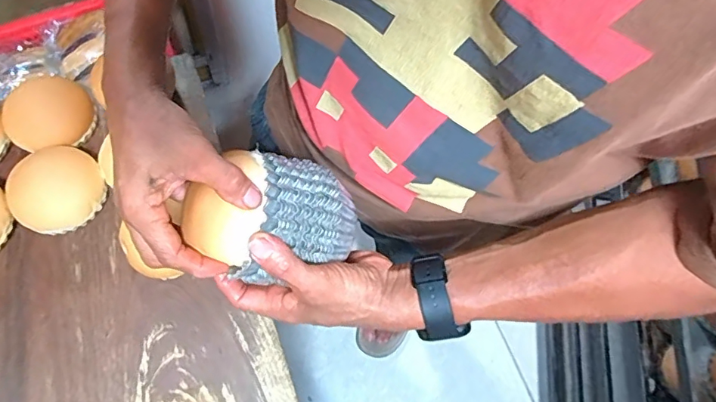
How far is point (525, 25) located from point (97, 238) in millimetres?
456

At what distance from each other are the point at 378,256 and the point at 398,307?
5.2 centimetres

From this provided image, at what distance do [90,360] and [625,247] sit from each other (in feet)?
1.496

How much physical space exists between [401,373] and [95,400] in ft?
2.769

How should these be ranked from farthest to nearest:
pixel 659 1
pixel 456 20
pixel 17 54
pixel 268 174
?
pixel 17 54, pixel 268 174, pixel 456 20, pixel 659 1

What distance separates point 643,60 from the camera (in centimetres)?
20.3

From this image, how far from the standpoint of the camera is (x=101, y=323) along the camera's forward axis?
1.516 ft

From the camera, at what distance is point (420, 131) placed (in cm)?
31.9

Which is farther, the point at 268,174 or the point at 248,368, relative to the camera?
the point at 248,368

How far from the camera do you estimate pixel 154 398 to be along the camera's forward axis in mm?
448

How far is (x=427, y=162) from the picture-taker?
0.334 meters

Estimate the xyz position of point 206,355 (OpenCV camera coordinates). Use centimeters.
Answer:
(-15.2, 15.2, 47.1)

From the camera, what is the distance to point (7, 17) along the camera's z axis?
0.950 m

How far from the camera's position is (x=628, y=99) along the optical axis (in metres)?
0.219

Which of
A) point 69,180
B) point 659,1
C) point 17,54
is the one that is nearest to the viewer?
point 659,1

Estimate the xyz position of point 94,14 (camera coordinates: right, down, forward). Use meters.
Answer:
(-0.462, -0.326, 0.771)

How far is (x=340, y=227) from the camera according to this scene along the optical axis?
1.227 feet

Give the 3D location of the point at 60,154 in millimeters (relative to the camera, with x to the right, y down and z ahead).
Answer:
(-316, -49, 472)

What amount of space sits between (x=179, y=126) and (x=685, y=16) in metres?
0.264

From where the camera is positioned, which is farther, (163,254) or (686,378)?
(686,378)

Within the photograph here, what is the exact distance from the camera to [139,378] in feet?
1.478

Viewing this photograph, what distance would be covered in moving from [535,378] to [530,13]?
3.698 ft
